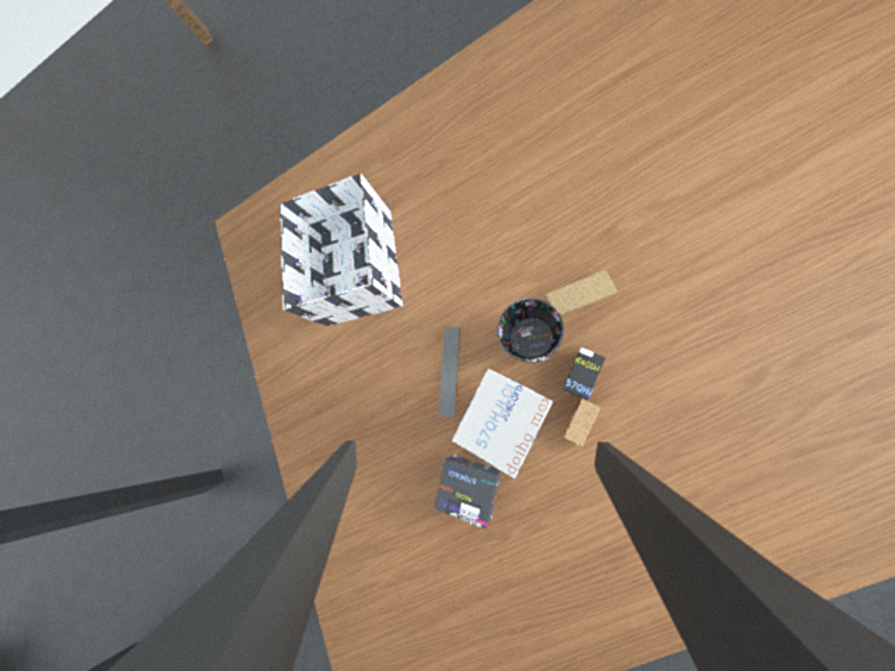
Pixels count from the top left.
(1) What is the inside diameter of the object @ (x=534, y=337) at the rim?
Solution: 73 millimetres
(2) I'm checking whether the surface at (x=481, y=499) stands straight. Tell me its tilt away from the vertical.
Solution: 90°
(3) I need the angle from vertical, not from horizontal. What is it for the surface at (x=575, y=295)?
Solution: 90°
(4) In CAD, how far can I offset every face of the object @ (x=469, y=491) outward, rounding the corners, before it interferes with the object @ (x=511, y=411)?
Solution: 35 millimetres
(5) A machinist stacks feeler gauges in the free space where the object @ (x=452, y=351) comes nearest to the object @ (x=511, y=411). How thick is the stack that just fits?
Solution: 44 millimetres
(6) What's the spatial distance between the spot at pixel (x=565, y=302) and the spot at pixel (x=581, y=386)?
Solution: 111 millimetres
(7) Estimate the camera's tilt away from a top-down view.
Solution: 20°
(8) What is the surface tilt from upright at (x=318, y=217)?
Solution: 0°
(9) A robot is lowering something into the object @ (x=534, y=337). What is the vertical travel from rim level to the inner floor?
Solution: 51 millimetres
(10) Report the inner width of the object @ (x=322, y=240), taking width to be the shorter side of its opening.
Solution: 134 millimetres
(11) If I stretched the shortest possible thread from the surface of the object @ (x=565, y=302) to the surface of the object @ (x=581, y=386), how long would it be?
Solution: 51 millimetres
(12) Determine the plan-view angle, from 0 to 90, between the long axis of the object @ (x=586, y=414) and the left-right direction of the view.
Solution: 62°
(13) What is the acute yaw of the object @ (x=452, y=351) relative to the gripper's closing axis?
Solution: 86°
